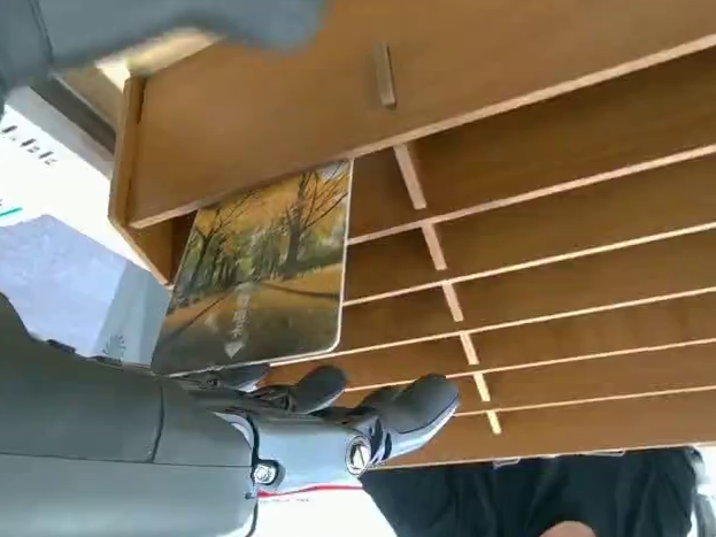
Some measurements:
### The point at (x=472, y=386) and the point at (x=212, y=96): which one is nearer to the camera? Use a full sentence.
Comparing the point at (x=472, y=386) and the point at (x=212, y=96), the smaller distance from the camera belongs to the point at (x=212, y=96).

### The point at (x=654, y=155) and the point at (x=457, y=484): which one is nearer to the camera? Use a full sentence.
Comparing the point at (x=654, y=155) and the point at (x=457, y=484), the smaller distance from the camera belongs to the point at (x=654, y=155).

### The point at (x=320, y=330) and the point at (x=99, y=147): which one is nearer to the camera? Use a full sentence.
Comparing the point at (x=320, y=330) and the point at (x=99, y=147), the smaller distance from the camera belongs to the point at (x=320, y=330).

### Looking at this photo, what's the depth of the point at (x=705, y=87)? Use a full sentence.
The point at (x=705, y=87) lies at roughly 14.3 cm from the camera.

